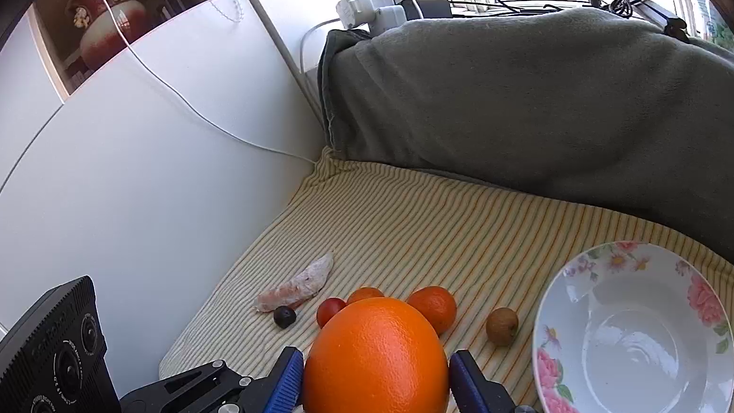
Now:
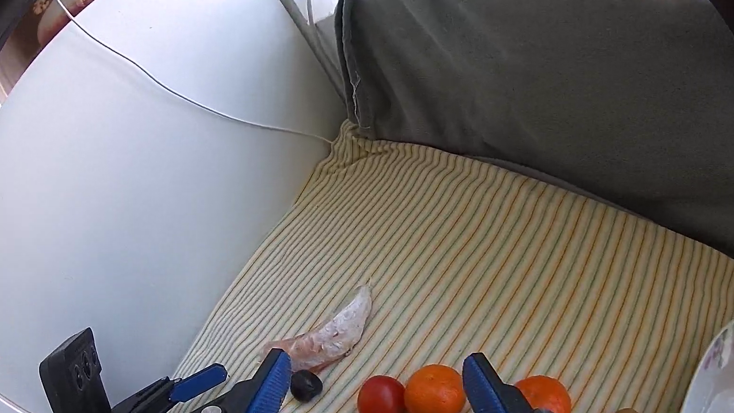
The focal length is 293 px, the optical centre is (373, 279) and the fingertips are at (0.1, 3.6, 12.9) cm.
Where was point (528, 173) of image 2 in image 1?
[450, 176]
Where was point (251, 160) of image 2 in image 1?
[256, 172]
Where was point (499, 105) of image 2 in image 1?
[422, 130]
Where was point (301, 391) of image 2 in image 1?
[281, 319]
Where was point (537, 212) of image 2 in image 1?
[449, 198]
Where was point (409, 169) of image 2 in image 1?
[368, 179]
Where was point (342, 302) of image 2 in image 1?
[314, 264]
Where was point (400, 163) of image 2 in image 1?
[363, 176]
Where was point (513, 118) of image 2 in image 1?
[432, 138]
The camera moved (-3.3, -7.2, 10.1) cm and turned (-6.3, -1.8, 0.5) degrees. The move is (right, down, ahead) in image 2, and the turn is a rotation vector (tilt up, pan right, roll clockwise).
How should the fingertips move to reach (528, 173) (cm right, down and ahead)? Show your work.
Match in image 1: (450, 176)
Lens distortion: too large to triangulate
Estimated depth ~ 21.9 cm
Right of the camera ~ 13.7 cm
Down from the camera ~ -9.3 cm
Offset = (right, down, depth) - fingertips = (13.7, -9.3, 21.9) - (0.1, 3.6, 12.9) = (13.6, -12.9, 9.0) cm
If I closed now, would that point be between the fingertips? no
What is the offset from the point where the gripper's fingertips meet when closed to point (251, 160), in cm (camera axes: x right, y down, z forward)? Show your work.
Match in image 1: (256, 172)
Lens distortion: large, but it has little effect on this depth
Without the rotation = (256, 172) rotated by (6.3, 1.8, -0.5) degrees = (260, 136)
Shift in y = 136 - 160 = -24 px
Pixels from centre = 136 - 279 = -143 px
Depth = (focal length * move down - pixels from centre * move ahead) / shift = (293 * (-7.2) - (-143) * 10.1) / (-24) = (-2109.6 - (-1444.3)) / (-24) = -665.3 / (-24) = 27.7 cm
Right of the camera ~ -13.1 cm
Down from the camera ~ -12.9 cm
Offset = (right, down, depth) - fingertips = (-13.1, -12.9, 27.7) - (0.1, 3.6, 12.9) = (-13.2, -16.5, 14.8) cm
If I closed now, would that point be between the fingertips? no
